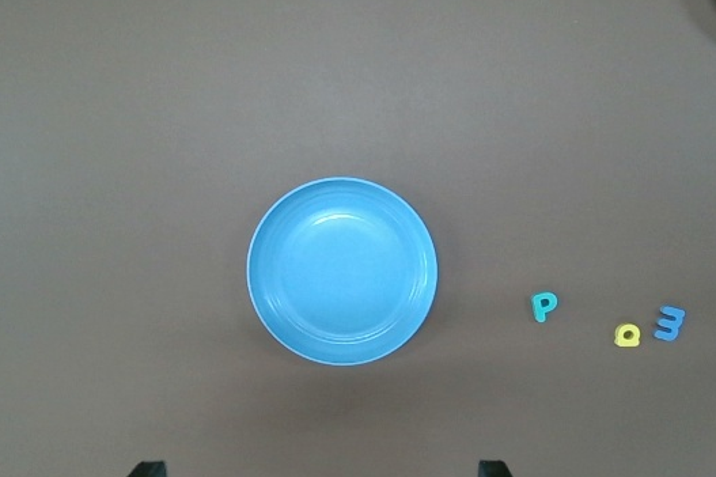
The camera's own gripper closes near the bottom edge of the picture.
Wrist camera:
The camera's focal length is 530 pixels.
fingertips—the blue plate located at x=343, y=261 distance?
A) 24 centimetres B) 41 centimetres
Answer: B) 41 centimetres
